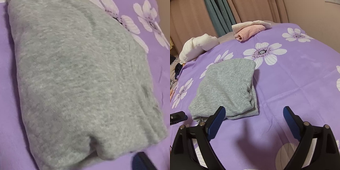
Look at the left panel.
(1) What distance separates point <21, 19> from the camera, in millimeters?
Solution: Roughly 182 millimeters from the viewpoint.
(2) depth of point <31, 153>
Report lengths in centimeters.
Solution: Estimated at 14.7 centimeters.
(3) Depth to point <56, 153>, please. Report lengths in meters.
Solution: That's 0.128 meters.
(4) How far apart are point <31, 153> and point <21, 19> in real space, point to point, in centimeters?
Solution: About 13.9 centimeters, straight-line.
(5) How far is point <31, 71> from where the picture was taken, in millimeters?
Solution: I'd say 156 millimeters.
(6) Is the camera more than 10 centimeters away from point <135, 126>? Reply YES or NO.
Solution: YES.
